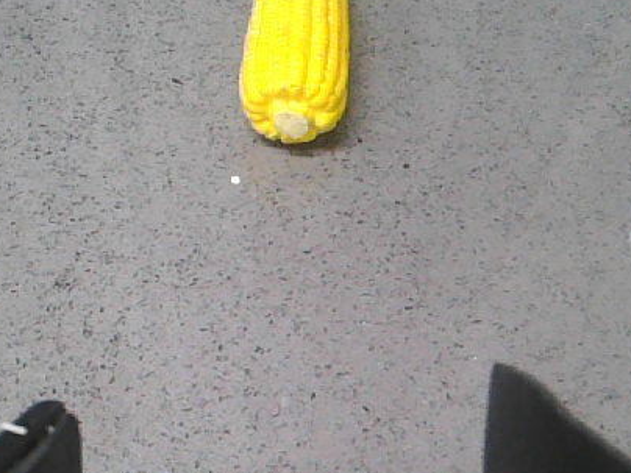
(1) Distance from camera to the point at <466, 245>: does it exceed 0.6 m? True or false?
Solution: false
(2) Judging from the image, how far is the point at <289, 451> from the point at <425, 297> in meters? Digits only.
Solution: 0.090
(3) In this picture, how far from the camera is the point at <289, 451> in meters? Digits only.
Solution: 0.282
(4) the point at <525, 465> or the point at <19, 214> nearer to camera
Solution: point at <525, 465>
